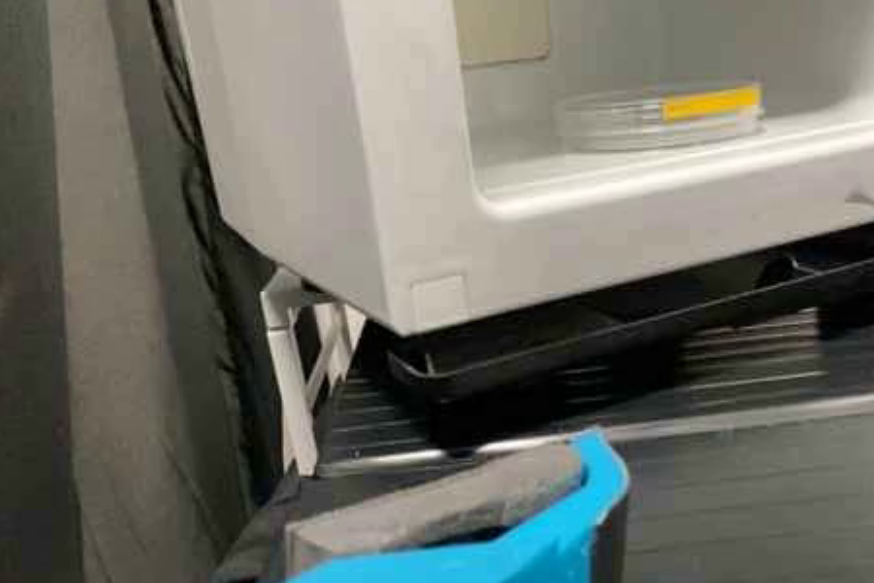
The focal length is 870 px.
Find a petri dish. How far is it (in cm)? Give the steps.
Pixel: (696, 111)
Edges: (558, 127), (761, 106)
Size in the image = sqrt((761 - 558)^2 + (127 - 106)^2) = 204 px
Actual size: about 8.7 cm
Depth = focal length * actual size / size in the image = 870 * 8.7 / 204 = 37.1 cm
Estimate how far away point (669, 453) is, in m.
0.262
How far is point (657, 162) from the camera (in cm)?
33.3
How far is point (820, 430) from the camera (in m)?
0.264
